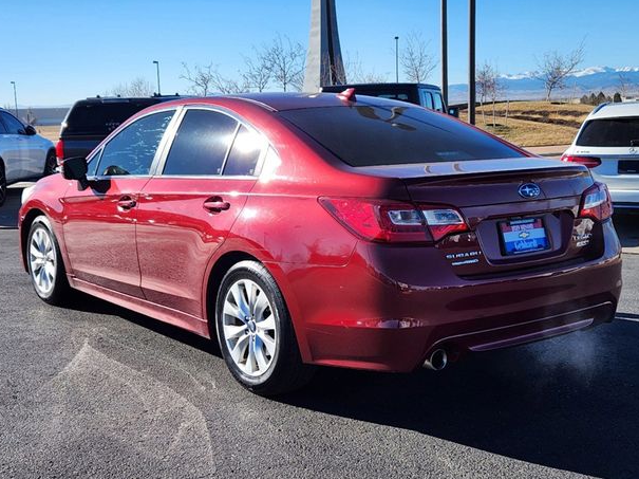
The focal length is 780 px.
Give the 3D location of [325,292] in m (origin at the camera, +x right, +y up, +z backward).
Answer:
(0.03, -0.25, -3.68)

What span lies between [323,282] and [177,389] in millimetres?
1193

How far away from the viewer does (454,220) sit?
3.57m

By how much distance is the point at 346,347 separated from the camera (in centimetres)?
368

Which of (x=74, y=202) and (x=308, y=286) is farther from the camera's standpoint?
(x=74, y=202)

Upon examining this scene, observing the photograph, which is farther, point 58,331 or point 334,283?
point 58,331

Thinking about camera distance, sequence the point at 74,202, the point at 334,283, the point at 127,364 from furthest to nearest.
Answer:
the point at 74,202 > the point at 127,364 > the point at 334,283

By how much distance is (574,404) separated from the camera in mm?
4024

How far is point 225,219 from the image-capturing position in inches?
166

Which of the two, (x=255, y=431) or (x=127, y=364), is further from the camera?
(x=127, y=364)

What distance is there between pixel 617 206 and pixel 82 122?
333 inches

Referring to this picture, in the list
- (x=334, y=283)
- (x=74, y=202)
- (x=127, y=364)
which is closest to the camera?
(x=334, y=283)

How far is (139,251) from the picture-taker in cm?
498

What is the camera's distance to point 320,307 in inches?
146

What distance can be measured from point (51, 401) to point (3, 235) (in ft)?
22.9

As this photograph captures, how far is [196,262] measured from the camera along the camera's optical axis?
4.44m

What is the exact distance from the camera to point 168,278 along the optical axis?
474cm

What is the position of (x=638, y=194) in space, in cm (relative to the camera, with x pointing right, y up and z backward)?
(376, 54, -917)

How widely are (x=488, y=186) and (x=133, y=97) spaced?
10.5 meters

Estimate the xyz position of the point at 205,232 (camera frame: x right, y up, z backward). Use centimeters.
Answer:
(-63, 4, -434)

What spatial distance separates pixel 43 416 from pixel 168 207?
4.53ft

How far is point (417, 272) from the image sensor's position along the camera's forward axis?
3501 mm

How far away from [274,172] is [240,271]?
0.55 metres
